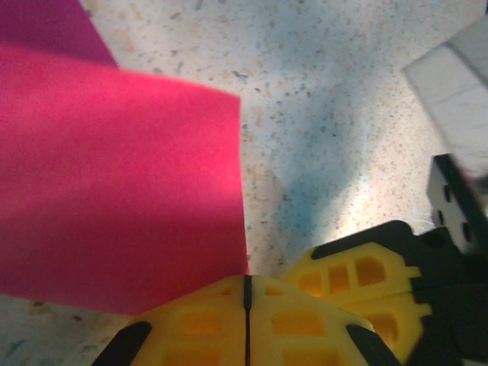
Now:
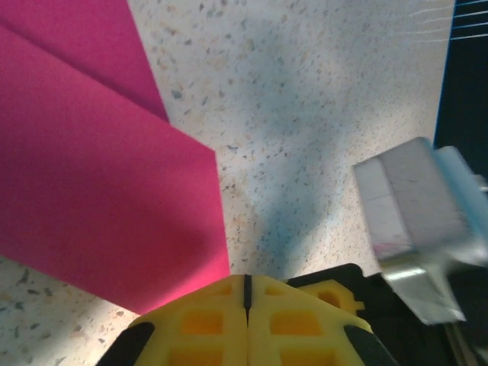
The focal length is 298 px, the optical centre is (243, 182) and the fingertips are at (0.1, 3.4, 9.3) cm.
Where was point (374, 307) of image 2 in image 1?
[436, 273]
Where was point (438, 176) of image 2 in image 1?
out of view
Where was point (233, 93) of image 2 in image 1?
[238, 1]
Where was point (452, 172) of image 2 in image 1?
out of view
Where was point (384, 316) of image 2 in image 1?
[451, 283]
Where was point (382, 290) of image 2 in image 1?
[442, 250]
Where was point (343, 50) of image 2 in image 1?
out of view
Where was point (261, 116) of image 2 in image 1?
[276, 38]
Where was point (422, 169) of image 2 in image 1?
out of view
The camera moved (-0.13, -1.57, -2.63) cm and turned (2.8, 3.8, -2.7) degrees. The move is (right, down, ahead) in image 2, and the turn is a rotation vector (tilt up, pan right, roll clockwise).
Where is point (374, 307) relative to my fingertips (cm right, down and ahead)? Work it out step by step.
Match in image 1: (436, 273)
Lens distortion: small
Corrected for the turn = (436, 273) rotated by (-2.8, -3.8, 2.7) degrees = (407, 294)
Parallax in x = 407 - 374 = 33 px
Pixels from centre = 407 - 243 = 164 px
Depth = (focal length * move right - pixels from centre * move ahead) / parallax = (298 * (-0.13) - 164 * (-2.63)) / 33 = (-38.74 - (-431.32)) / 33 = 392.58 / 33 = 11.9 cm
Right of the camera = (x - centre x) * depth / focal length = (374 - 243) * 11.9 / 298 = 5.2 cm
Down from the camera = (y - centre y) * depth / focal length = (307 - 182) * 11.9 / 298 = 5.0 cm
Offset = (right, down, depth) - fingertips = (5.2, 5.0, 11.9) - (0.1, 3.4, 9.3) = (5.1, 1.6, 2.6) cm
Is that point where the fingertips would close? no
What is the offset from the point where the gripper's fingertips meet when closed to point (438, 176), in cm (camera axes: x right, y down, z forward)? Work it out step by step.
Match in image 1: out of view, so can't triangulate
Depth ≈ 7.5 cm
Right of the camera = (x - centre x) * depth / focal length = (438 - 243) * 7.5 / 298 = 4.9 cm
Down from the camera = (y - centre y) * depth / focal length = (176 - 182) * 7.5 / 298 = -0.2 cm
Offset = (right, down, depth) - fingertips = (4.9, -0.2, 7.5) - (0.1, 3.4, 9.3) = (4.8, -3.6, -1.8) cm
Is that point where the fingertips would close? no
